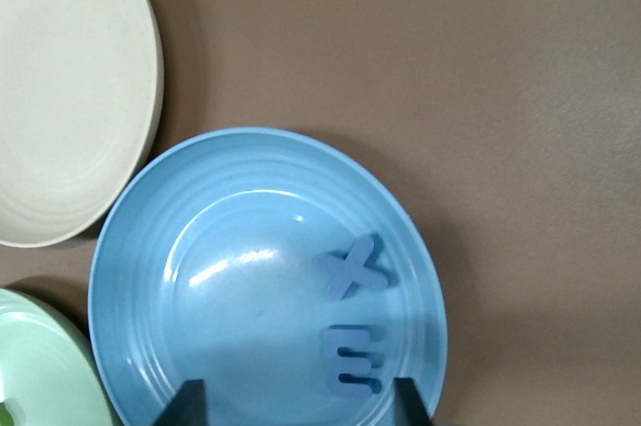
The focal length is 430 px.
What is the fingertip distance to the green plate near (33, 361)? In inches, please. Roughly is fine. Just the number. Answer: 9
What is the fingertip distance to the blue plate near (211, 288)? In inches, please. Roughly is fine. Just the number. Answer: 4
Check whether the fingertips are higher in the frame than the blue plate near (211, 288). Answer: no
